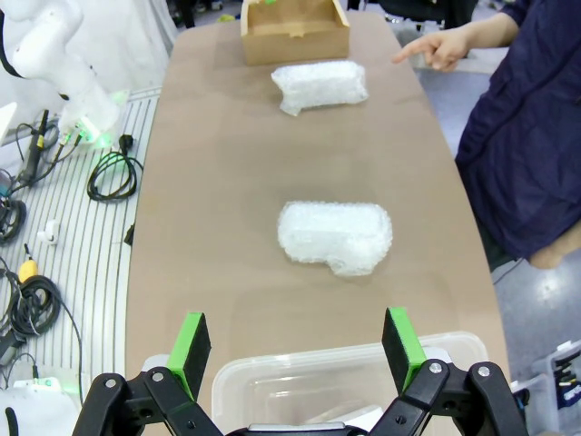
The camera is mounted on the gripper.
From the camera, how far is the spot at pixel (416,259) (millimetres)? 495 millimetres
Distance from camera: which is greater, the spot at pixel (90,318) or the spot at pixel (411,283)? the spot at pixel (90,318)
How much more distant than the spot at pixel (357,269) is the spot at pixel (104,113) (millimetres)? 349 millimetres
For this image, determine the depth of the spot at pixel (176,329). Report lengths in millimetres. 467 millimetres
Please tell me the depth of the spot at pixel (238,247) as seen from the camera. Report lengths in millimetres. 520 millimetres
